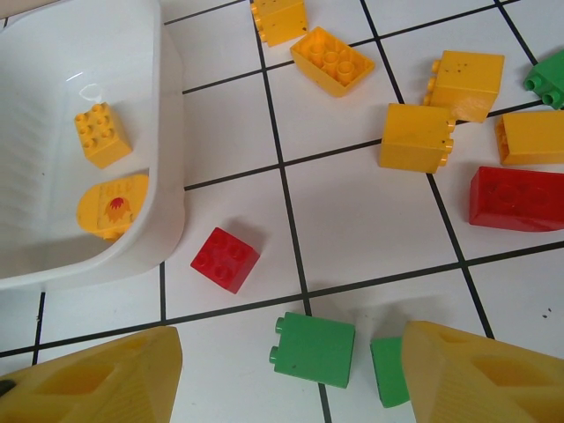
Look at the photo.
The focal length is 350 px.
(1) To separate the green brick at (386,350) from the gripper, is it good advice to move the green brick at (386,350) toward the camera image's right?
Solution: yes
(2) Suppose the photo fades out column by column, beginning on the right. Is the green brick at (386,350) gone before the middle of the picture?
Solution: yes
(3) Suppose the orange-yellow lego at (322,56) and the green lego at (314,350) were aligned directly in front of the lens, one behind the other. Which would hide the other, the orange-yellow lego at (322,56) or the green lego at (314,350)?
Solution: the green lego
